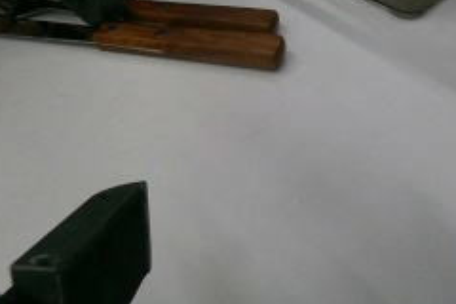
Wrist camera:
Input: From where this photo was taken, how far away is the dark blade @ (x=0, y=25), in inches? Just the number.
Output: 9.2
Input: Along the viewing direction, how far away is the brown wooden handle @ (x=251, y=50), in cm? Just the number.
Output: 19.0
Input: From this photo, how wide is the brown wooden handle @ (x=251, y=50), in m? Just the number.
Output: 0.016
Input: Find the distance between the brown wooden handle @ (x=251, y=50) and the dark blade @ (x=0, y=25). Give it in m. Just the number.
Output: 0.153
